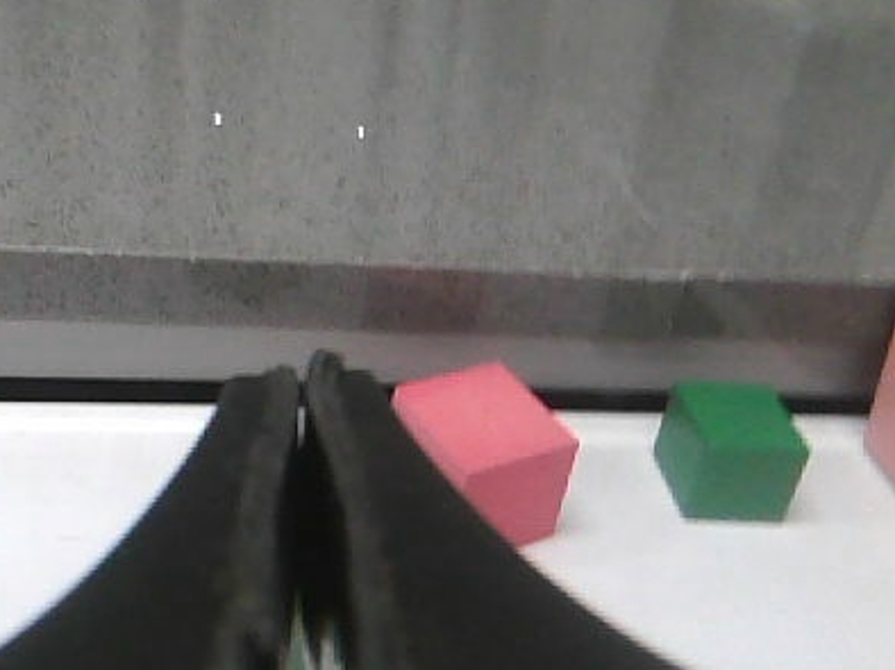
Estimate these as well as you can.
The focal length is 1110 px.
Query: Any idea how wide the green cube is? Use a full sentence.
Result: A gripper closing on the green cube needs an opening of about 2.8 in.
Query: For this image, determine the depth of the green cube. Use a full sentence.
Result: In camera coordinates, the green cube has a depth of 20.6 in.
